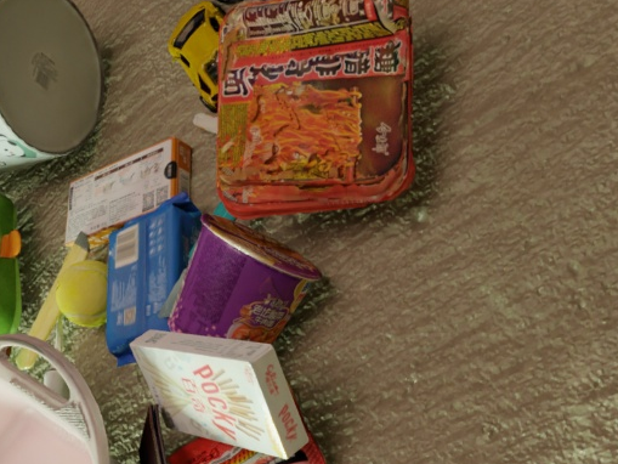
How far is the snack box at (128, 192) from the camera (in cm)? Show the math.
Edges: (66, 224), (191, 161)
Actual size across the view ≈ 14.1 cm
Apparent size = √((191 − 66)² + (224 − 161)²) = 140 px
Focal length ≈ 1110 px
Distance from the camera = focal length × actual size / apparent size = 1110 × 14.1 / 140 = 111.8 cm
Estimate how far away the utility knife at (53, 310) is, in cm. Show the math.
Edges: (86, 235), (20, 368)
Actual size across the view ≈ 14.9 cm
Apparent size = √((86 − 20)² + (368 − 235)²) = 148 px
Distance from the camera = focal length × actual size / apparent size = 1110 × 14.9 / 148 = 111.8 cm
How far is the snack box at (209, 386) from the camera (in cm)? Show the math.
Edges: (133, 341), (307, 441)
Actual size across the view ≈ 15.7 cm
Apparent size = √((307 − 133)² + (441 − 341)²) = 201 px
Distance from the camera = focal length × actual size / apparent size = 1110 × 15.7 / 201 = 86.7 cm
